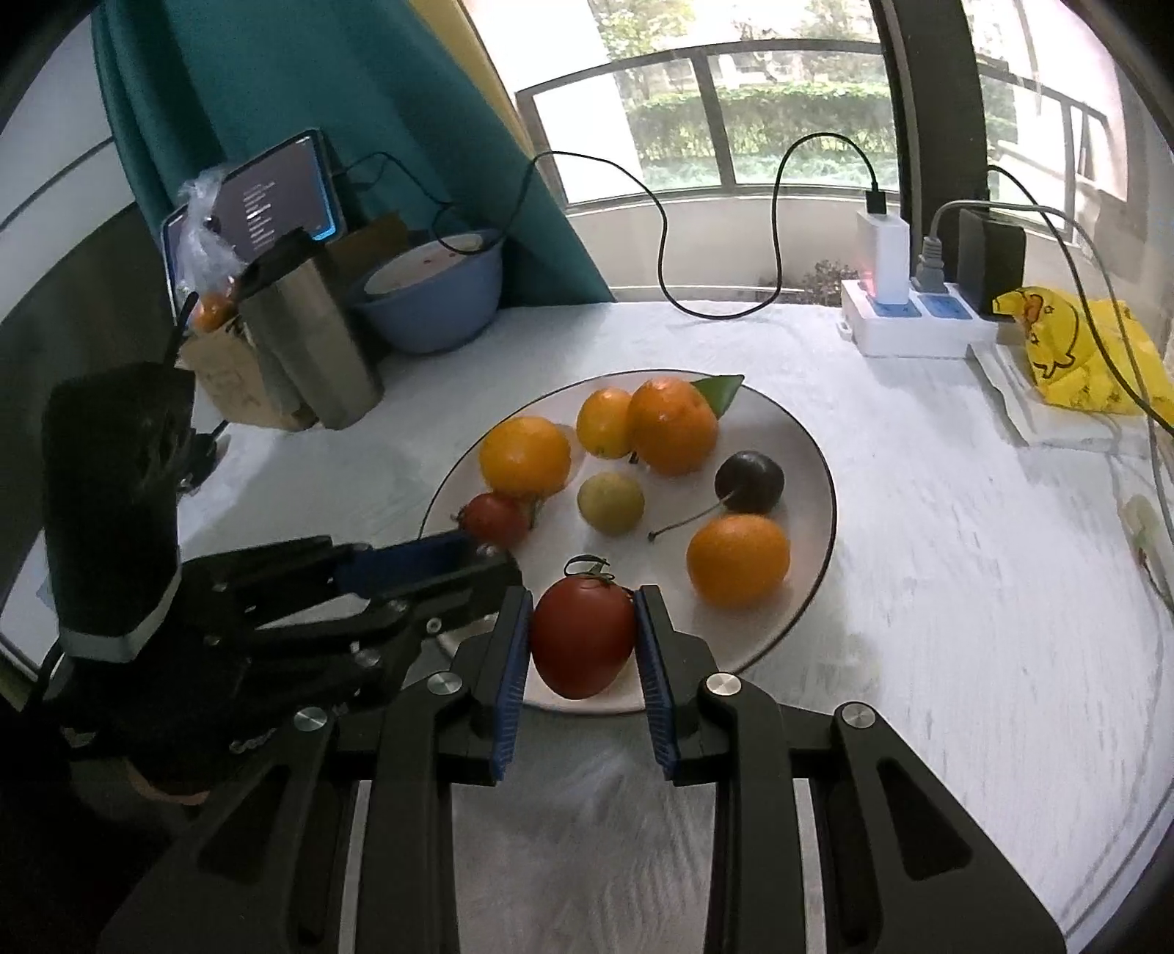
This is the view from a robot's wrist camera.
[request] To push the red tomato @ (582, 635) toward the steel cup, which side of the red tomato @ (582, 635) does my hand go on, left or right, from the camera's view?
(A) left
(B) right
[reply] (B)
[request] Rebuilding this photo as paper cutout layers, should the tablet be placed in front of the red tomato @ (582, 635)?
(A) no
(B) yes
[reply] (A)
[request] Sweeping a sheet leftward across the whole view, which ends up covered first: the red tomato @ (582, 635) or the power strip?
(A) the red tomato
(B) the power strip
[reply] (B)
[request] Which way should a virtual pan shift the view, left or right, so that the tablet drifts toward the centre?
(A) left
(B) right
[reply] (A)
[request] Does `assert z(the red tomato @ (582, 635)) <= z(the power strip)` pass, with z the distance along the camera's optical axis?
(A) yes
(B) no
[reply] (A)
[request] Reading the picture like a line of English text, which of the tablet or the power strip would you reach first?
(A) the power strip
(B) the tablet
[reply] (B)
